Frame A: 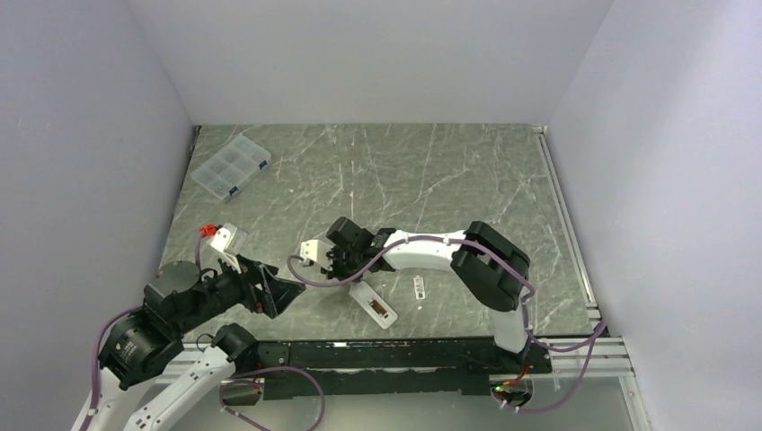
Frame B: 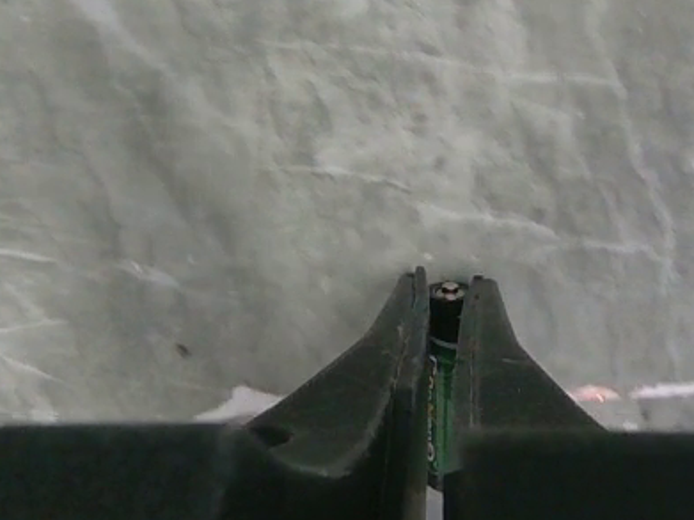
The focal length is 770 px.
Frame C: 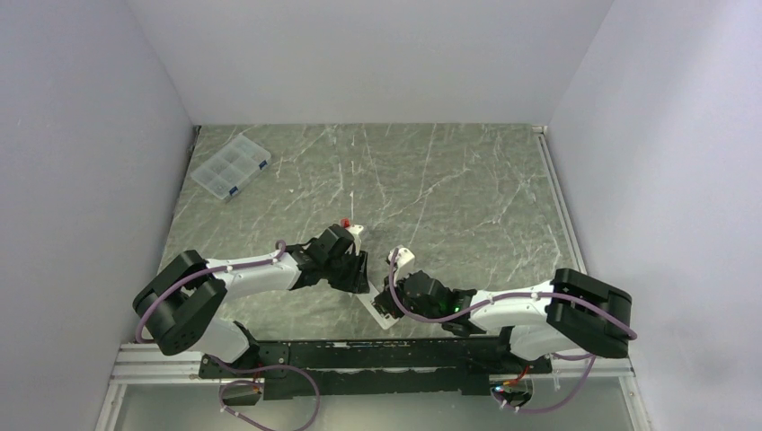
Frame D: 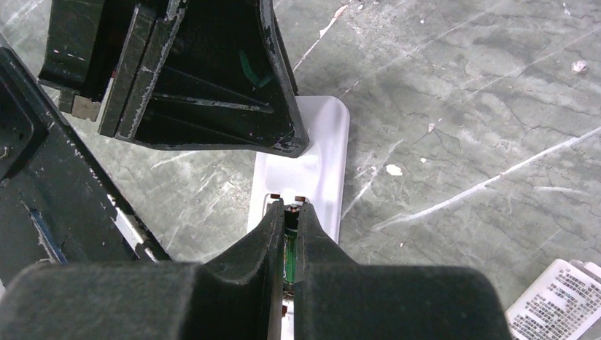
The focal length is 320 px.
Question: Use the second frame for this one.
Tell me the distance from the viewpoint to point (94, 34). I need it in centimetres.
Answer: 14.4 centimeters.

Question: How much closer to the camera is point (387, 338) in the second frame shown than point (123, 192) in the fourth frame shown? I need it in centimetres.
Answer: 11.5 centimeters.

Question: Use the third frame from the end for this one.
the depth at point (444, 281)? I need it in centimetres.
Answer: 15.3 centimeters.

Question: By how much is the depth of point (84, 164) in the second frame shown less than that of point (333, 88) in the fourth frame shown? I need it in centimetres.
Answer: 2.9 centimeters.

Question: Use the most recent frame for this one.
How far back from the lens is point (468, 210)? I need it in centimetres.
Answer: 14.9 centimeters.

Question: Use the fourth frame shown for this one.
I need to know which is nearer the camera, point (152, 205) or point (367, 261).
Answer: Point (367, 261).

